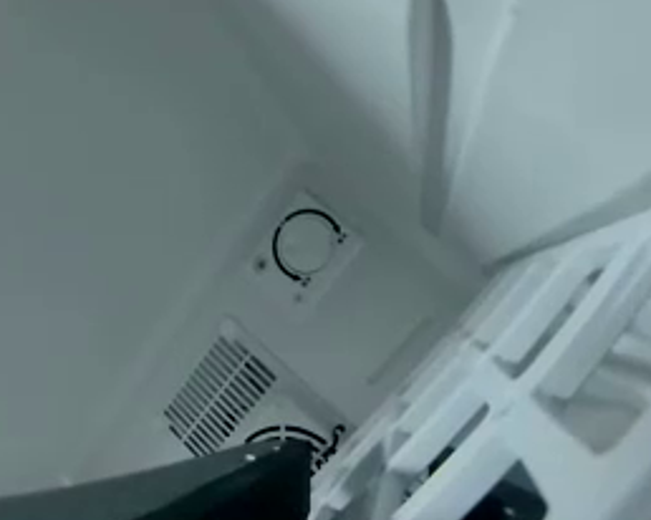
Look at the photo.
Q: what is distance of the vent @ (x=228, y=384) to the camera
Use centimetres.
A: 24.7 centimetres
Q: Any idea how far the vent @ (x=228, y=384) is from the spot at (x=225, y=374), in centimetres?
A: 0.7 centimetres
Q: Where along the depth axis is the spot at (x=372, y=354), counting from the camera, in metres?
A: 0.225 metres
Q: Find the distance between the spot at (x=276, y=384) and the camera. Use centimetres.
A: 23.9 centimetres
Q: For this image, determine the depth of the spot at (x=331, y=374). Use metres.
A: 0.230 metres
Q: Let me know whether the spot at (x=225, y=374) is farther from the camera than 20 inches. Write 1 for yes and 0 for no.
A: 0
